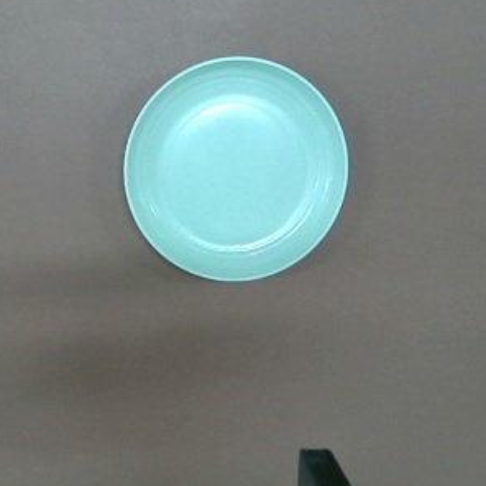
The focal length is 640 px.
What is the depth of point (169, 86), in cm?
54.7
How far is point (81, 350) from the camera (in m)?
0.606
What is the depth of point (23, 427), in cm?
61.7
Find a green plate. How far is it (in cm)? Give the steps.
Pixel: (237, 153)
Edge pixels: (125, 169), (347, 169)
Size in the image = 347 - 125 = 222 px
True size: about 19.6 cm
Depth = focal length * true size / size in the image = 640 * 19.6 / 222 = 56.5 cm
